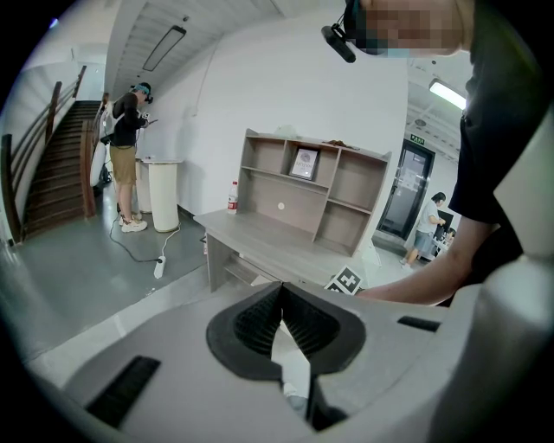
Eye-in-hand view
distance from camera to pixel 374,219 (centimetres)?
around 69.2cm

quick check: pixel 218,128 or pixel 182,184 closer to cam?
pixel 218,128

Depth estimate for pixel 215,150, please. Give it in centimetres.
around 106.9cm

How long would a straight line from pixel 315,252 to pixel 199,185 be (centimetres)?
around 135.1cm

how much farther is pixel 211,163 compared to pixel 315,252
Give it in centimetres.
around 46.8cm

